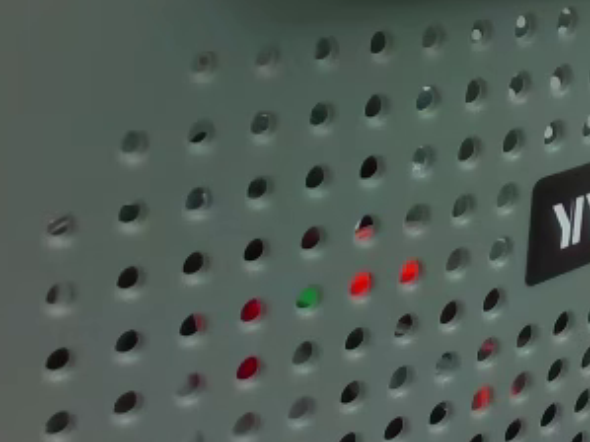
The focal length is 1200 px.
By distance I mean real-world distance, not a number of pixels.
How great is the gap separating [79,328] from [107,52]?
40 millimetres

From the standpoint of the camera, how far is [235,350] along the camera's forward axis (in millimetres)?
187

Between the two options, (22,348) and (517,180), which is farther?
(517,180)

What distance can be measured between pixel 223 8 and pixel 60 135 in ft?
0.09

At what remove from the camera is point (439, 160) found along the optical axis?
196 millimetres

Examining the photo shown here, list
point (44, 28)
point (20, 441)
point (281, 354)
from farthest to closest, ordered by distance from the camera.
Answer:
1. point (281, 354)
2. point (20, 441)
3. point (44, 28)

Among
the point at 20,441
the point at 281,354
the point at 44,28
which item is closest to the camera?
the point at 44,28

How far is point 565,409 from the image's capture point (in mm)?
242

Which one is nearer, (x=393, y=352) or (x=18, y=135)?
(x=18, y=135)

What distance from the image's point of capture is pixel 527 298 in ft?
0.73

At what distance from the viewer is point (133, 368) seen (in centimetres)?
17.7

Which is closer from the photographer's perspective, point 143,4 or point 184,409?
point 143,4

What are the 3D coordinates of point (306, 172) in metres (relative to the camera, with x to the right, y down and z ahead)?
(0.002, -0.007, 0.182)

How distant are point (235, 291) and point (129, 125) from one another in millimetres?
34

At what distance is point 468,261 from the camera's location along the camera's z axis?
0.686ft

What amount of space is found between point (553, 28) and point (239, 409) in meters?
0.08

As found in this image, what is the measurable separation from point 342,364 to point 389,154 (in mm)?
37

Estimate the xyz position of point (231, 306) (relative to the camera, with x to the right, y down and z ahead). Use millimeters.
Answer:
(-9, 13, 183)

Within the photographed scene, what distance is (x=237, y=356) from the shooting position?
7.38 inches

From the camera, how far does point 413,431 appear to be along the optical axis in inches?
8.53

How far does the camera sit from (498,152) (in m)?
0.20

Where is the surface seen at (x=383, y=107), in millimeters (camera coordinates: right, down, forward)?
(14, -18, 186)
